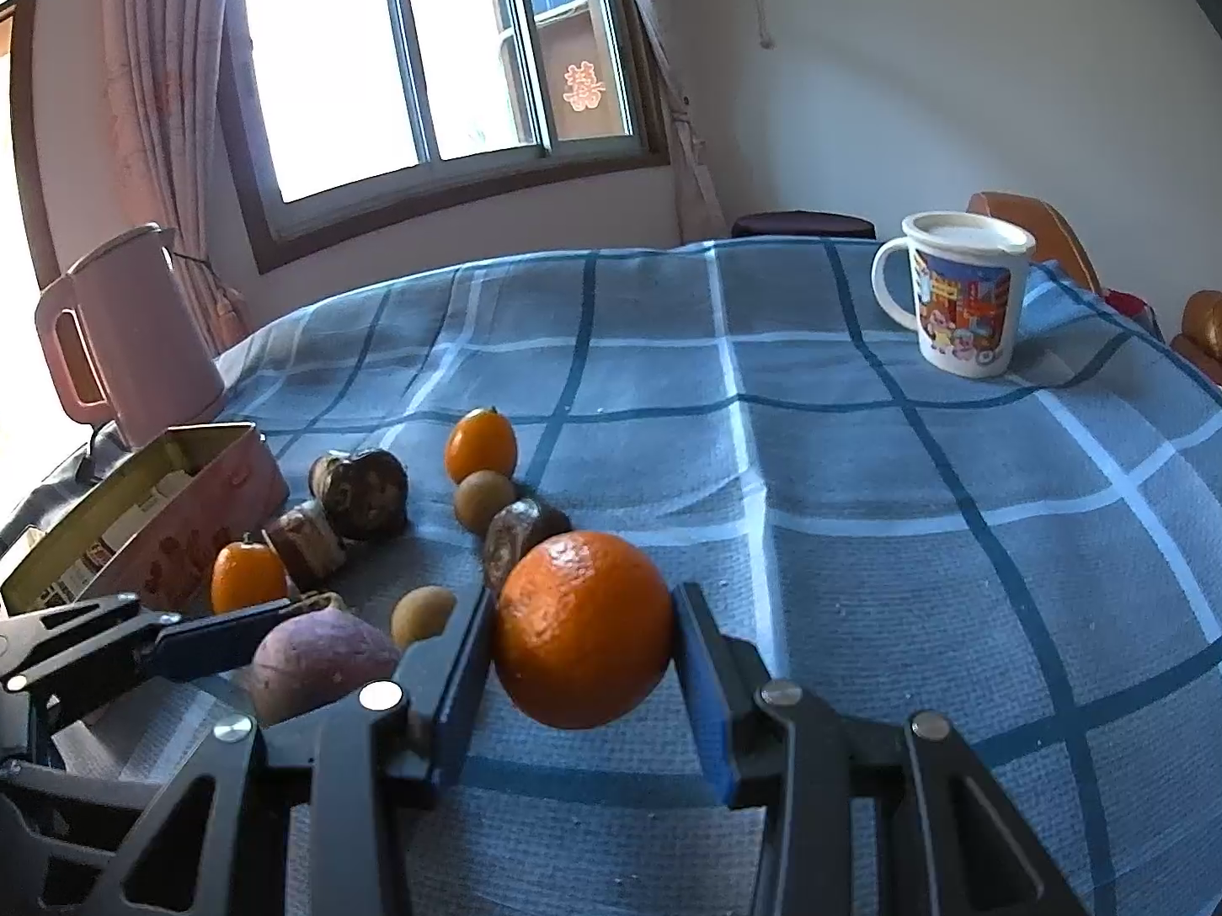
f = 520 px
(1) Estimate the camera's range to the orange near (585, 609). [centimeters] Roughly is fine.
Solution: ~10 centimeters
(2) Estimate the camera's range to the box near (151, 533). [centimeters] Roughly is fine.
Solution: ~19 centimeters
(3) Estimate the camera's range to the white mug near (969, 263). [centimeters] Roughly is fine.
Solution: ~22 centimeters
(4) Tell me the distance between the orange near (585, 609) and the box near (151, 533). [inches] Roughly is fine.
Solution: ~9 inches
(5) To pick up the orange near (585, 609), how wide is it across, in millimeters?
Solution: ~38 millimeters
